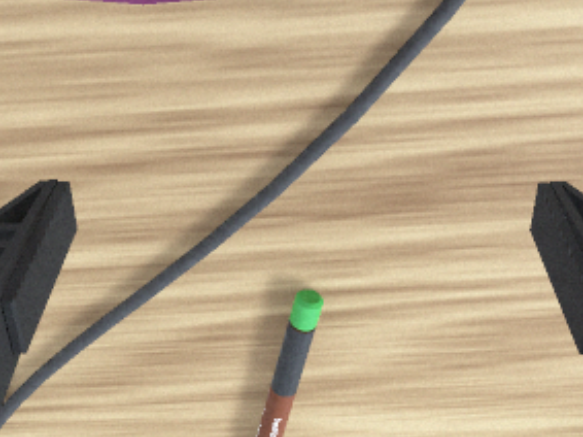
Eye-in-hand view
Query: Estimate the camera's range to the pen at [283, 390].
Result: Close to 236 mm.
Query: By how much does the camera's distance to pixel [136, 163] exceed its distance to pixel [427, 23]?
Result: Roughly 26 mm.
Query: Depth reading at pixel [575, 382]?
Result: 244 mm, roughly.
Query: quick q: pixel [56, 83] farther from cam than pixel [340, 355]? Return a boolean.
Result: False
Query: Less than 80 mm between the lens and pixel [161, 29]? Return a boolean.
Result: False
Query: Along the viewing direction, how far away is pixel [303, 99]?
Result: It's 189 mm away.
